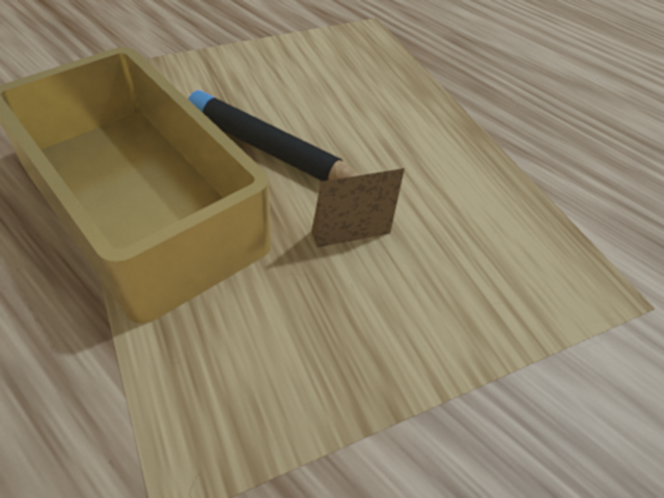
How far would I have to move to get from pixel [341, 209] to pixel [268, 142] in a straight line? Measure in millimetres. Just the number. 82
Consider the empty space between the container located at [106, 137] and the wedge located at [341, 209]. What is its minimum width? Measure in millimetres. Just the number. 24
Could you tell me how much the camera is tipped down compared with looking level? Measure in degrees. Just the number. 51
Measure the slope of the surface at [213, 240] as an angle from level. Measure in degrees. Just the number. 90
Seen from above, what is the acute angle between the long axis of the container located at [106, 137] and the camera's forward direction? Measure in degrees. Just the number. 44
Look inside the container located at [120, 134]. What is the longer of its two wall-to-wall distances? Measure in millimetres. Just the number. 138
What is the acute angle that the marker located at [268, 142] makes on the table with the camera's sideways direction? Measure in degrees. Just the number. 34
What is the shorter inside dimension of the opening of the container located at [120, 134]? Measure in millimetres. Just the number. 71
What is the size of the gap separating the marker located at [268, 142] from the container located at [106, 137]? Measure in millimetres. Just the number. 18
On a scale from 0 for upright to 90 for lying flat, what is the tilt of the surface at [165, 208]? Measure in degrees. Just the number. 90
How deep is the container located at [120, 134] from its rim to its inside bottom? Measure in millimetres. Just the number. 43
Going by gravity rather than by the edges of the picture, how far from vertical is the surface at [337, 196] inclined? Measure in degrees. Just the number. 0
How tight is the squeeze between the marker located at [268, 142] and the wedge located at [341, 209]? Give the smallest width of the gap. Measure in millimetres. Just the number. 10
